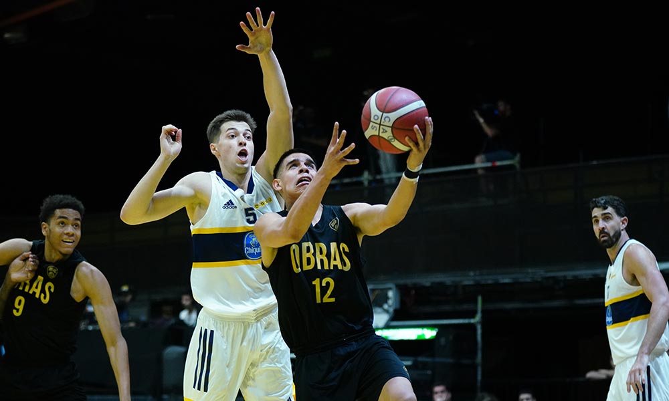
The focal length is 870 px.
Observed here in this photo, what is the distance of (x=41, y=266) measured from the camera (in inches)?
234

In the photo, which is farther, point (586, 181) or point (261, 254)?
point (586, 181)

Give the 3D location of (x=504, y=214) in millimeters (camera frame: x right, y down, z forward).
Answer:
(2133, 180, 10914)

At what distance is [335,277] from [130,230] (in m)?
9.30

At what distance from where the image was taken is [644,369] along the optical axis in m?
6.05

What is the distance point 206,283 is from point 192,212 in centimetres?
49

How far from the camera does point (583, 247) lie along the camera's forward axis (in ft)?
34.3

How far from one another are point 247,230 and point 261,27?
1.28 m

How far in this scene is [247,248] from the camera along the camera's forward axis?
213 inches

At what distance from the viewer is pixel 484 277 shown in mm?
10984

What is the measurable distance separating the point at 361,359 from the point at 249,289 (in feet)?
3.85

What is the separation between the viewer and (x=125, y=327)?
453 inches

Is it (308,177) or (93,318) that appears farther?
(93,318)

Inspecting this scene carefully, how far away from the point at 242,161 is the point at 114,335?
4.63 feet

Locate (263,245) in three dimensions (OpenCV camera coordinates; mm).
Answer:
(-380, 241, 4641)

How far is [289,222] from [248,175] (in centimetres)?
143

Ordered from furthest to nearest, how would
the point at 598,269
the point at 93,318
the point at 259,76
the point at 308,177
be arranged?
the point at 259,76 > the point at 93,318 > the point at 598,269 > the point at 308,177

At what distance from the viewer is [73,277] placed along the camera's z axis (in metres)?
5.90

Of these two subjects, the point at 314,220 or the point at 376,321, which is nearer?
the point at 314,220

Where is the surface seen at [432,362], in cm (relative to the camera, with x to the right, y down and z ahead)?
(120, 199, 1070)

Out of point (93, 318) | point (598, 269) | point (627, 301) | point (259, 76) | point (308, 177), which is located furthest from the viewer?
point (259, 76)

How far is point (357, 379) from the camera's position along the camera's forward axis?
4418mm

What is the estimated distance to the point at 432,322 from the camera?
12.0 metres
